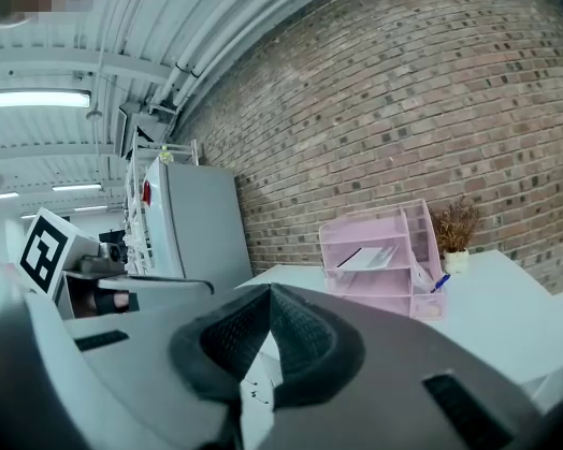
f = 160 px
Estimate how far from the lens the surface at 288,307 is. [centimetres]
9.1
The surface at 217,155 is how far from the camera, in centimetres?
130.7
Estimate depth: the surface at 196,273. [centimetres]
83.0
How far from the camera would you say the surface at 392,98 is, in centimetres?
53.0
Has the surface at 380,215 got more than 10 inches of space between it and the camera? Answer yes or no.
yes
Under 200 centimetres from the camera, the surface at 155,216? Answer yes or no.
yes
